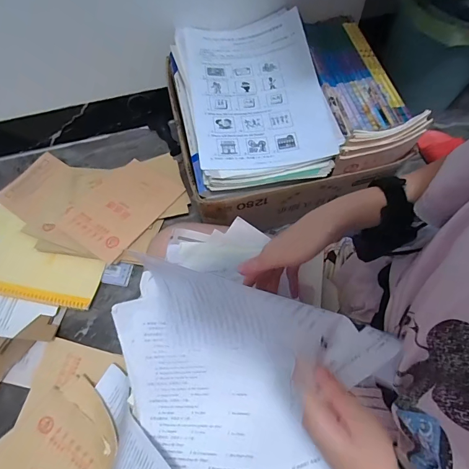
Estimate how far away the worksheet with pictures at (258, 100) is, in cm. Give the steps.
Endpoints: (245, 25), (279, 168)
Actual size ≈ 24.0 cm
Apparent size = sqrt((279 - 245)^2 + (168 - 25)^2) = 147 px
Focal length ≈ 340 px
Distance = focal length * actual size / apparent size = 340 * 24.0 / 147 = 55.5 cm
